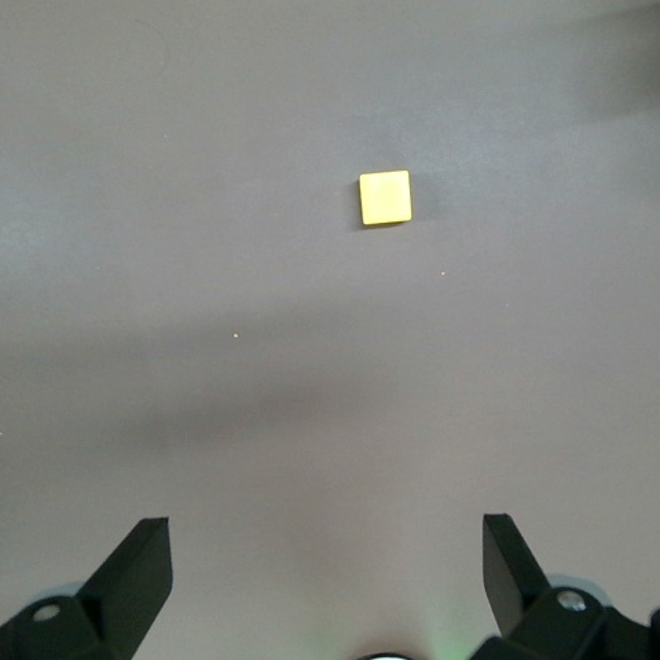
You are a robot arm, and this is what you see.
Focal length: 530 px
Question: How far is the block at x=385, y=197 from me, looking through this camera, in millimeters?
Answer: 542 millimeters

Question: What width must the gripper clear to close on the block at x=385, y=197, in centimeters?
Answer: 5.5 centimeters

